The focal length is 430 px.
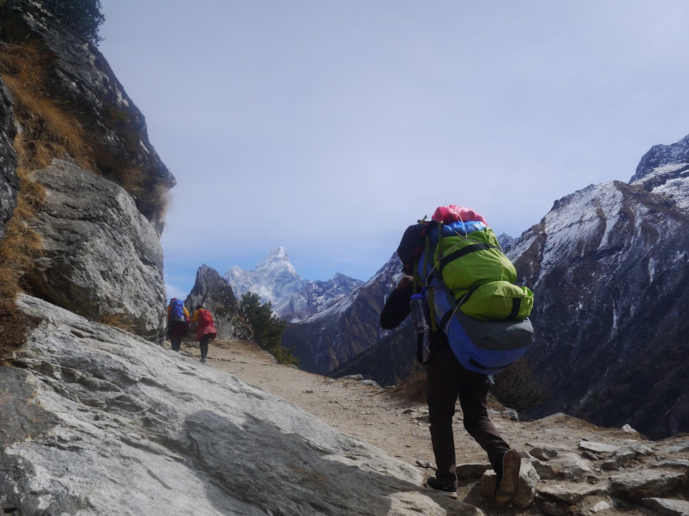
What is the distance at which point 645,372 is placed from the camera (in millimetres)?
61125

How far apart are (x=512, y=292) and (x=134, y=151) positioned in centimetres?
810

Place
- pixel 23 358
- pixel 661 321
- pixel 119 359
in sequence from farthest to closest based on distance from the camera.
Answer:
pixel 661 321 > pixel 119 359 > pixel 23 358

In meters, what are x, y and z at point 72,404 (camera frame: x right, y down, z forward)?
(-1.69, 0.91, 2.69)

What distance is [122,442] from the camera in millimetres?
2535

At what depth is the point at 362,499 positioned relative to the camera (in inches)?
111

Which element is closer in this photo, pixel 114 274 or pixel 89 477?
pixel 89 477

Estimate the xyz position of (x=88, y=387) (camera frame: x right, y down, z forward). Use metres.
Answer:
(-1.74, 0.88, 2.95)

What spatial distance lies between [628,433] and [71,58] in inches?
430

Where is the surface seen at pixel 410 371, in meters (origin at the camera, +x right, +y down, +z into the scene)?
(1.44, 2.46, 9.40)

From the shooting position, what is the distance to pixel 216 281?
89.4 ft

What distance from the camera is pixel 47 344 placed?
10.3ft

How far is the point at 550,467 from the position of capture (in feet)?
12.1

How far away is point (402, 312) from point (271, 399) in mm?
1811

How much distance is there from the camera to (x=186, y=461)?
2.69m

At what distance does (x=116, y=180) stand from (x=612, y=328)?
276ft

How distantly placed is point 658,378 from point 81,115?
7222 centimetres

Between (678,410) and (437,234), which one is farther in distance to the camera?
(678,410)

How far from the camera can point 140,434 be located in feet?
8.91

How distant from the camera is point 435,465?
14.6 feet

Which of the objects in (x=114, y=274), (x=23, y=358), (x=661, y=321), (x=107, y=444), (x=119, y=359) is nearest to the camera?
(x=107, y=444)

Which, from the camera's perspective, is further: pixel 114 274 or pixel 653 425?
pixel 653 425

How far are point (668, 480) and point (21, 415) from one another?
430 centimetres
